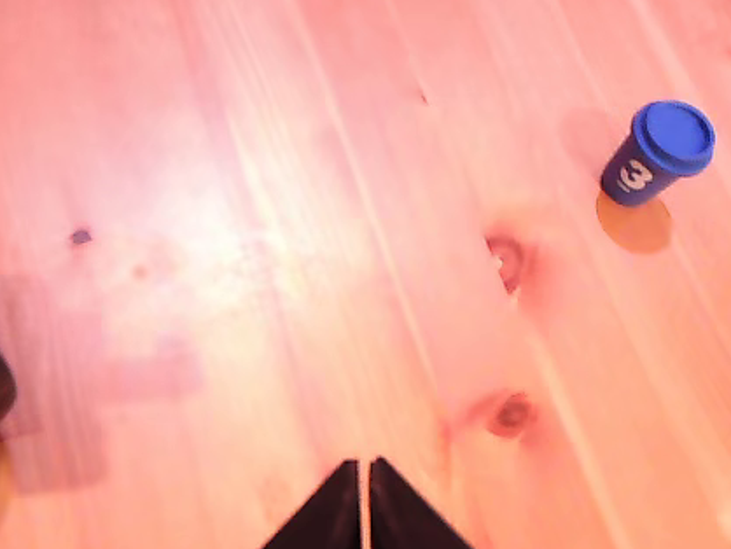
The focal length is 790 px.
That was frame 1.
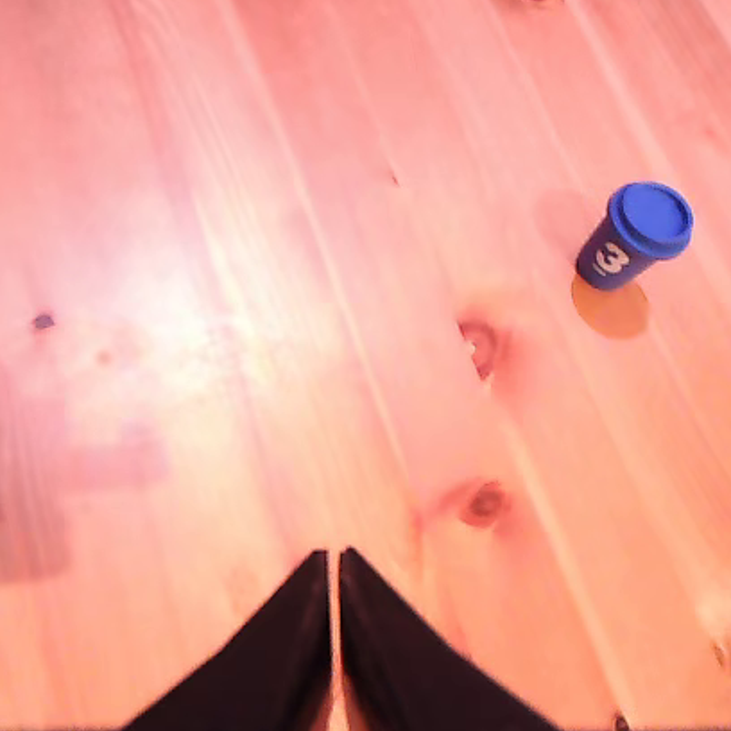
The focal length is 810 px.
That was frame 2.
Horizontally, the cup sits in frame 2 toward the right.
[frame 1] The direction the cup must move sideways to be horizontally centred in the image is left.
